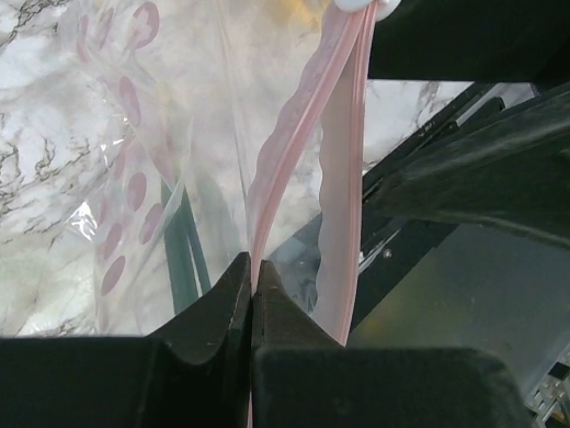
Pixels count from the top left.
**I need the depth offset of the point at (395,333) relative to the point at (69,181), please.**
211 millimeters

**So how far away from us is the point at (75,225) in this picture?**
371 millimeters

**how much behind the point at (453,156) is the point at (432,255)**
507 millimeters

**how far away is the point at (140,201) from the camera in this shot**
393 millimeters

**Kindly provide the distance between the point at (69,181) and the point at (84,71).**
95 millimeters

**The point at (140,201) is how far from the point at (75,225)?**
60 millimeters

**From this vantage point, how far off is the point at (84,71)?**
361 millimeters

